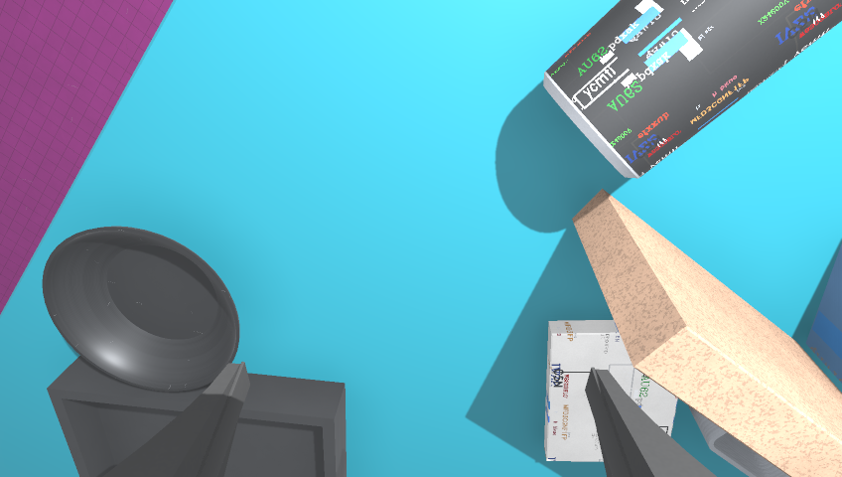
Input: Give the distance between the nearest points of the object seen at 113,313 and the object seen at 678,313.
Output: Roughly 20.6 centimetres
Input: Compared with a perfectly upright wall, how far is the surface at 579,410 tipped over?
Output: Roughly 90°
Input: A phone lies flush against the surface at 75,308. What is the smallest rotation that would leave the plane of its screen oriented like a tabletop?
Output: Roughly 48°
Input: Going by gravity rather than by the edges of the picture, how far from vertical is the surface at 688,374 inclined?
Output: Roughly 90°
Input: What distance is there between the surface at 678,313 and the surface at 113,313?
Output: Roughly 34.5 centimetres
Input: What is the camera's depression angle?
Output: Roughly 62°
